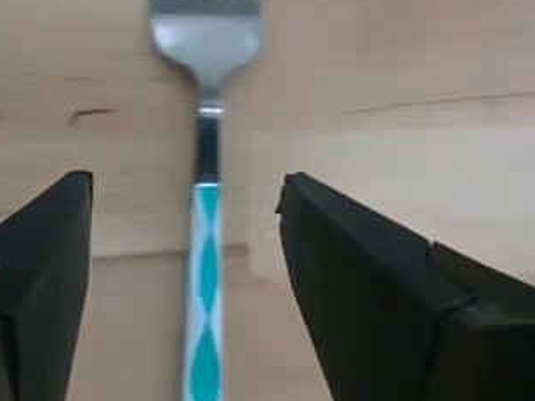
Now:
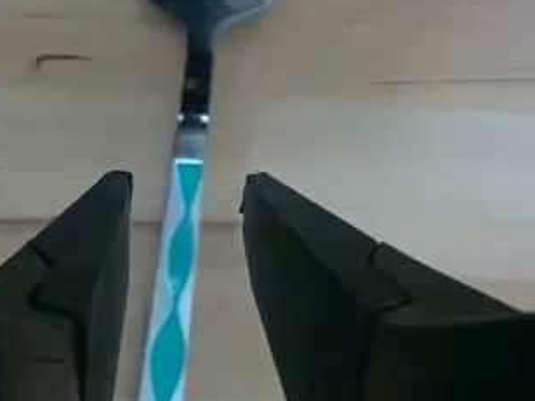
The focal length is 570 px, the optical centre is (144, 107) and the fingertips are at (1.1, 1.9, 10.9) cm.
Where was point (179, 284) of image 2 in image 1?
[210, 298]
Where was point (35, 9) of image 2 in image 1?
[71, 74]
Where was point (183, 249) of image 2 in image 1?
[209, 269]
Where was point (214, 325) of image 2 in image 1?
[246, 342]
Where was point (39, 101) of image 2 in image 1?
[77, 150]
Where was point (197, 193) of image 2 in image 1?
[216, 215]
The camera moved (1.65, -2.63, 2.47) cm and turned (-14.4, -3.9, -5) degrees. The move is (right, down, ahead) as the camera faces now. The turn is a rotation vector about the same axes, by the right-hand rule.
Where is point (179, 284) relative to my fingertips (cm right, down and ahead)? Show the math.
Same point in image 1: (210, 298)
Lens distortion: small
With the camera's turn undone = (210, 298) rotated by (14.4, 3.9, 5) degrees = (235, 156)
Shift in y = 156 - 284 = -128 px
Pixels from centre = 156 - 107 = 49 px
Depth = (focal length * move down - pixels from centre * move ahead) / shift = (570 * (-2.63) - 49 * 2.47) / (-128) = (-1499.1 - 121.03) / (-128) = -1620.13 / (-128) = 12.7 cm
Right of the camera = (x - centre x) * depth / focal length = (179 - 144) * 12.7 / 570 = 0.8 cm
Down from the camera = (y - centre y) * depth / focal length = (284 - 107) * 12.7 / 570 = 3.9 cm
From the fingertips = (right, down, depth) - fingertips = (0.8, 3.9, 12.7) - (1.1, 1.9, 10.9) = (-0.3, 2.0, 1.8) cm
Would closing now pinch that exact spot? no
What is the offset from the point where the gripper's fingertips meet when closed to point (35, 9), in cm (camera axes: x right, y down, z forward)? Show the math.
Same point in image 1: (71, 74)
Lens distortion: small
With the camera's turn undone = (71, 74) rotated by (14.4, 3.9, 5) degrees = (117, -79)
Shift in y = -79 - 9 = -88 px
Pixels from centre = -79 - 107 = -186 px
Depth = (focal length * move down - pixels from centre * move ahead) / shift = (570 * (-2.63) - (-186) * 2.47) / (-88) = (-1499.1 - (-459.42)) / (-88) = -1039.68 / (-88) = 11.8 cm
Right of the camera = (x - centre x) * depth / focal length = (35 - 144) * 11.8 / 570 = -2.3 cm
Down from the camera = (y - centre y) * depth / focal length = (9 - 107) * 11.8 / 570 = -2.0 cm
From the fingertips = (right, down, depth) - fingertips = (-2.3, -2.0, 11.8) - (1.1, 1.9, 10.9) = (-3.4, -3.9, 0.9) cm
Would closing now pinch that exact spot? no
